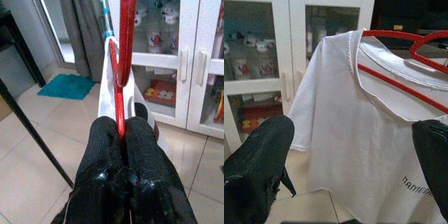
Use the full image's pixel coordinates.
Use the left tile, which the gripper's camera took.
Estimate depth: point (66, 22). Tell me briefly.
It's about 1.181 m away.
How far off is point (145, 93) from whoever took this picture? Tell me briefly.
The camera is 1.107 m from point (145, 93).
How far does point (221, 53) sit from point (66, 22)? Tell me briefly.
My estimate is 0.922 m.
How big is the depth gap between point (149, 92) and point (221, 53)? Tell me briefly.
Something like 0.424 m.
